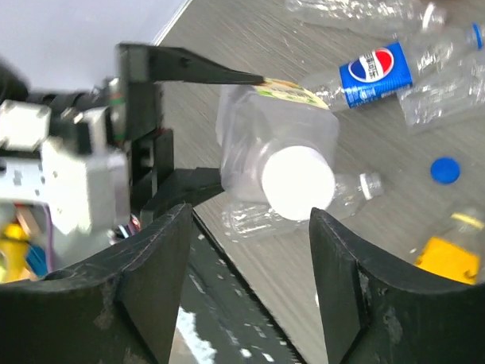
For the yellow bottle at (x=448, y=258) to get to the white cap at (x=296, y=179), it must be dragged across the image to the left.
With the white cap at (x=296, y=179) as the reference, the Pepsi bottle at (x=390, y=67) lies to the right in the picture.
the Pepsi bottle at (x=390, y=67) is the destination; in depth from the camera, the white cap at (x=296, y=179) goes farther
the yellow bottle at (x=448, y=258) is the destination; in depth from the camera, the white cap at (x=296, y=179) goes farther
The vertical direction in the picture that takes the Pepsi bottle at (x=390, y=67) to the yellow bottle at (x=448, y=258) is down.
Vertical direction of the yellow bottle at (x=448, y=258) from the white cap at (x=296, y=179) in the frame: down
